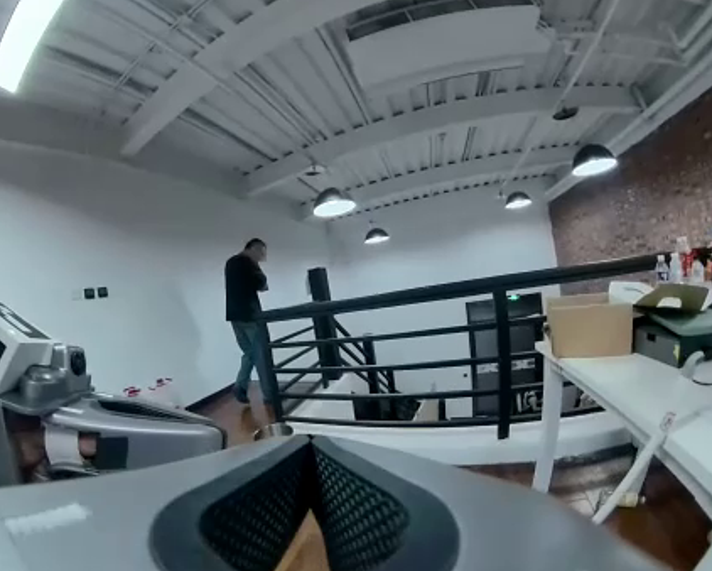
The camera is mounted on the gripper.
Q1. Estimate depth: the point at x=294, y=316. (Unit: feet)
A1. 5.0 ft.

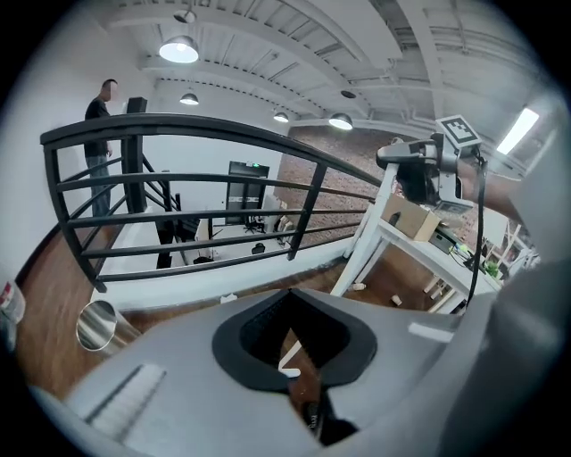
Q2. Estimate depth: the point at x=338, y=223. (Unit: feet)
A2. 13.5 ft.

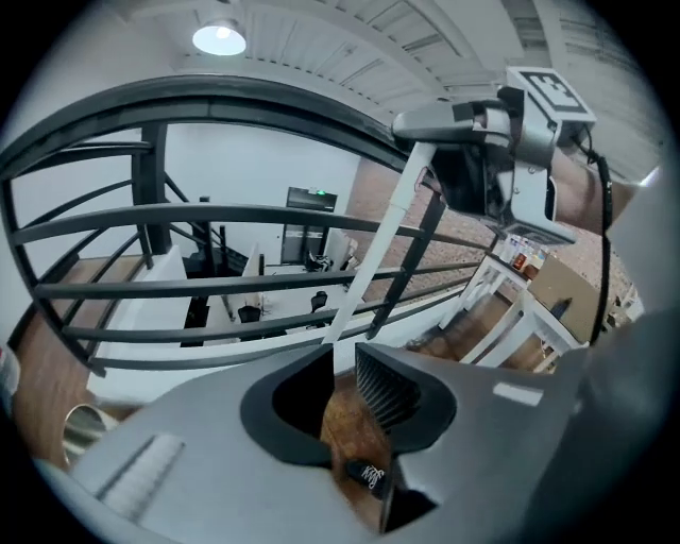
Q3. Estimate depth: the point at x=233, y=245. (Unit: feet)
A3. 16.1 ft.

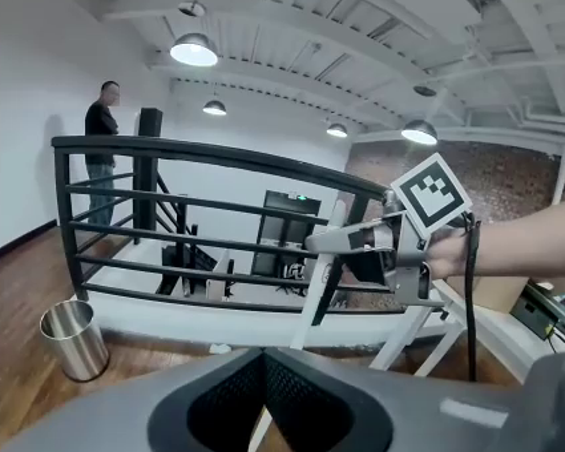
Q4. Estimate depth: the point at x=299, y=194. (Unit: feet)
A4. 22.0 ft.

